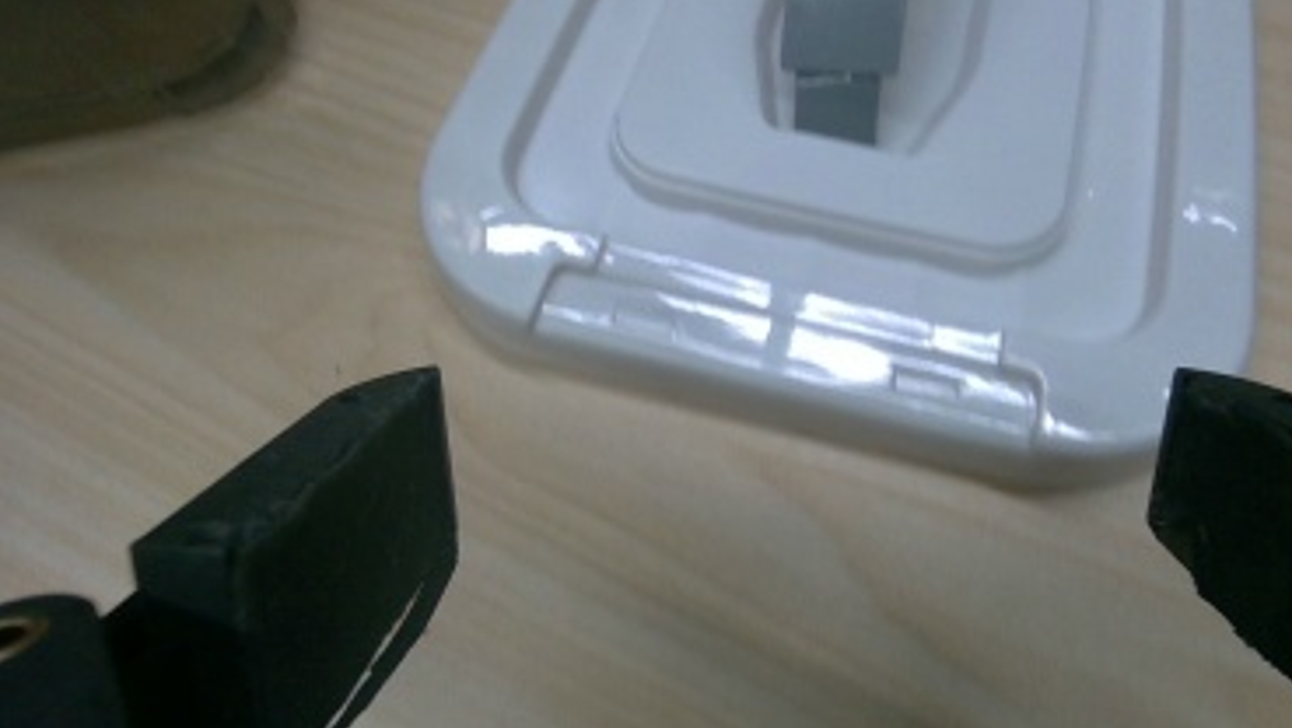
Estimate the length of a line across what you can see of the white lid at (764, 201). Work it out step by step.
Physical size ≈ 16.9 cm
Endpoints: (425, 201), (1255, 201)
Apparent size = 1255 - 425 = 830 px
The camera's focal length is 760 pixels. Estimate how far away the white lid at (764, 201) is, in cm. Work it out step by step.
Distance from the camera = focal length * physical size / apparent size = 760 * 16.9 / 830 = 15.5 cm
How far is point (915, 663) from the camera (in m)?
0.13
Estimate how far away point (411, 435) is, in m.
0.07
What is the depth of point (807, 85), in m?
0.16
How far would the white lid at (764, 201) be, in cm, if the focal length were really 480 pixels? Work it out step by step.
Distance from the camera = focal length * physical size / apparent size = 480 * 16.9 / 830 = 9.8 cm
